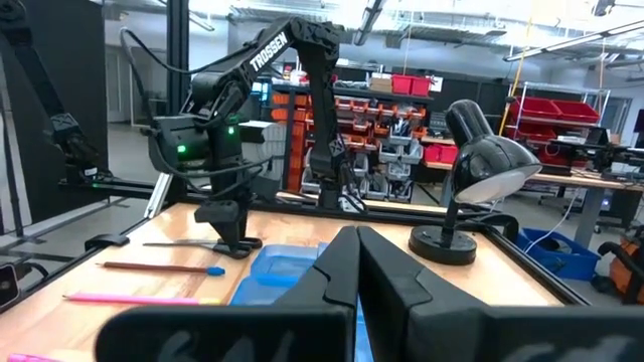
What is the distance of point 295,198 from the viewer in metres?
0.81

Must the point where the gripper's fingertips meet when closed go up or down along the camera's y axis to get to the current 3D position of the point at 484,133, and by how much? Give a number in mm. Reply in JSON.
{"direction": "up", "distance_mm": 93}

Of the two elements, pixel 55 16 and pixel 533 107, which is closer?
pixel 55 16

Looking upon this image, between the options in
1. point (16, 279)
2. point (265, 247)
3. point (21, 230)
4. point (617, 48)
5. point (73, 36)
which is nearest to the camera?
point (16, 279)

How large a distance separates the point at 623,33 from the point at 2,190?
6.67 m

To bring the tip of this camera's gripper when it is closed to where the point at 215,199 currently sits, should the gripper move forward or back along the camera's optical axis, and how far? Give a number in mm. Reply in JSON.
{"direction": "forward", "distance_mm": 374}

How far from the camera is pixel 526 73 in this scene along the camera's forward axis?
4.71 metres

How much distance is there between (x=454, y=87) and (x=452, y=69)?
0.43 m

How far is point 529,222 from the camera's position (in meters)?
3.22

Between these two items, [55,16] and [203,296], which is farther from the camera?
[55,16]

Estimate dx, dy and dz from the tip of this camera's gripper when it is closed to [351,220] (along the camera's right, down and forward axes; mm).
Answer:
(54, 68, 640)

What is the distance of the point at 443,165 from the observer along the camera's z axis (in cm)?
233.6

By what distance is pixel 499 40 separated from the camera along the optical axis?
455.7 cm

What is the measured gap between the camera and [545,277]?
0.54 m

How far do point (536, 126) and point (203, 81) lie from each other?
13.284 ft

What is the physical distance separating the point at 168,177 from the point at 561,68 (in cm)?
562.2

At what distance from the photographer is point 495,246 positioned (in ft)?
2.23

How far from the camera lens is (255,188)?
1.737ft

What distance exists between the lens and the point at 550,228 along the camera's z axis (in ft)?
10.23

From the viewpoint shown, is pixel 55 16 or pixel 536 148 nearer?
pixel 55 16

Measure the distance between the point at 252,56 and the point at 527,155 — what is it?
0.42 meters

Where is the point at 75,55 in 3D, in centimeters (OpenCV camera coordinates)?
(-188.9, -96.9, 246.0)

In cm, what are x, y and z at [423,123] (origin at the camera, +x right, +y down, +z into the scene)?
(70.2, -42.1, 229.8)

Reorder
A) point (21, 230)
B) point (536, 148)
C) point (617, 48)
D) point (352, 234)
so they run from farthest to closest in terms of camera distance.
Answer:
point (617, 48), point (536, 148), point (21, 230), point (352, 234)

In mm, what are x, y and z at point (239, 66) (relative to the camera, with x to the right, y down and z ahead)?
(-122, -169, 474)

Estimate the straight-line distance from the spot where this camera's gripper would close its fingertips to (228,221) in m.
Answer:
0.41

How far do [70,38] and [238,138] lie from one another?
9.137ft
